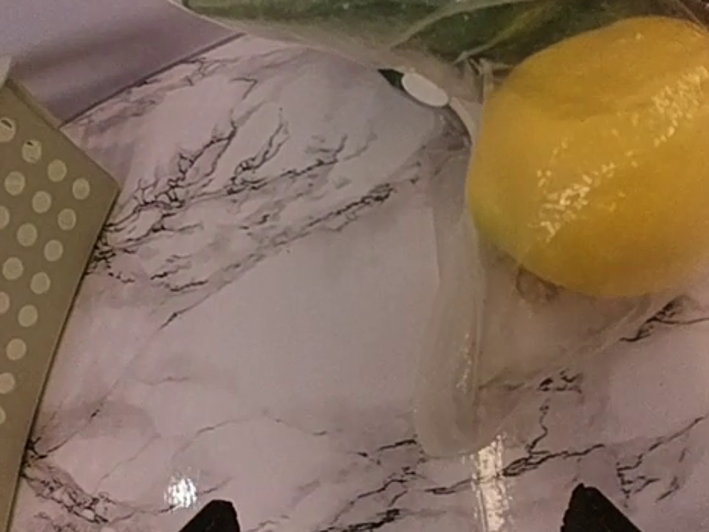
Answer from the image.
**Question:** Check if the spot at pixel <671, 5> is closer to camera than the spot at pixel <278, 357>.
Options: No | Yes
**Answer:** Yes

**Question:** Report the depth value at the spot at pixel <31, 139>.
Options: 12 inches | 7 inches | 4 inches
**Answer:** 7 inches

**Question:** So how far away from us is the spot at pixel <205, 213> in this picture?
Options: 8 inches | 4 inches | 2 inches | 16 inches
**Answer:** 8 inches

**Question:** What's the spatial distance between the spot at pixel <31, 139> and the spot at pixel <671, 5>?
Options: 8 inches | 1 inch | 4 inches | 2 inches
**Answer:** 8 inches

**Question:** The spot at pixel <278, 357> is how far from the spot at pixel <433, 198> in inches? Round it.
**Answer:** 3 inches

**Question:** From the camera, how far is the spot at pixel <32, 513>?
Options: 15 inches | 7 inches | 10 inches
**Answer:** 7 inches

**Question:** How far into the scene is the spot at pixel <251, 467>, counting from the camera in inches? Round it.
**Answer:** 6 inches

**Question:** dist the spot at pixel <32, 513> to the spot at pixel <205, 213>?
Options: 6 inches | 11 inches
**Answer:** 6 inches

